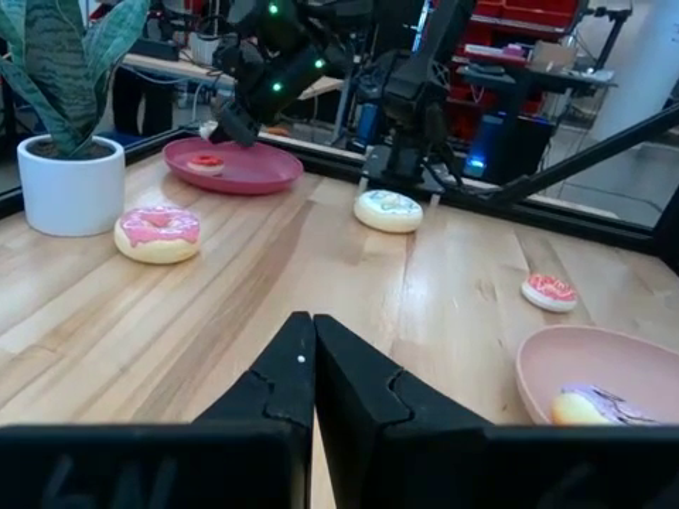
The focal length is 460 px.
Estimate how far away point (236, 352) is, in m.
0.33
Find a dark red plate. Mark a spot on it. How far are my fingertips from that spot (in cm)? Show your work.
Where the fingertips would meet: at (314, 339), depth ≈ 11.0 cm
Dark red plate: at (258, 181), depth ≈ 58.0 cm
Ahead = object depth − fingertip depth = 58.0 − 11.0 = 47.0 cm
Right of the fingertips ≈ -2.8 cm
Down from the fingertips ≈ -11.7 cm
Distance = √(ahead² + right² + down²) = √(47.0² + (-2.8)² + (-11.7)²) = 48.5 cm
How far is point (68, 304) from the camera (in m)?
0.35
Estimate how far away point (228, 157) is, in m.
0.68
